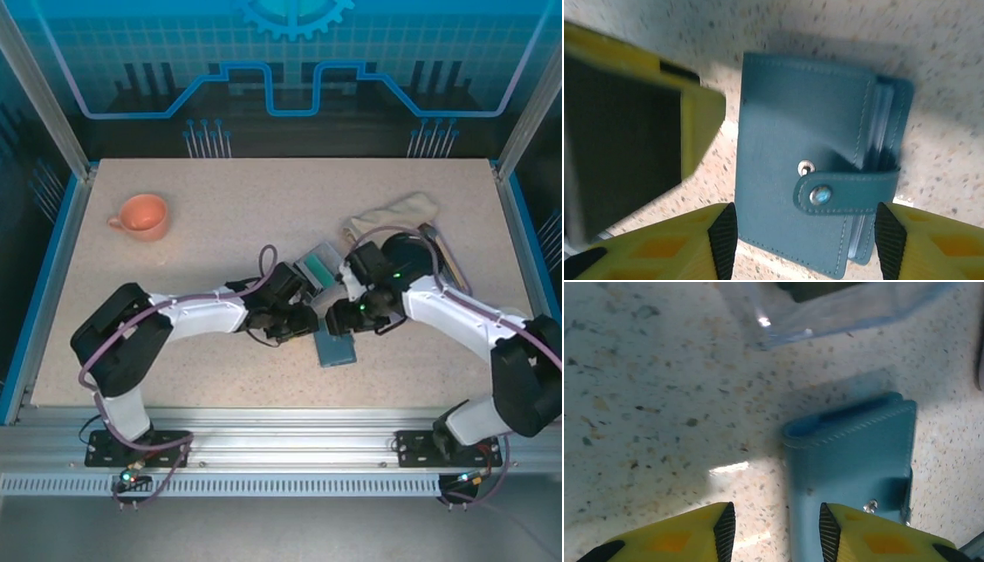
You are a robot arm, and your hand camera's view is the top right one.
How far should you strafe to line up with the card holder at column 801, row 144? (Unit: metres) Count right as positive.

-0.002

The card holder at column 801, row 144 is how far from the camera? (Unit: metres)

0.139

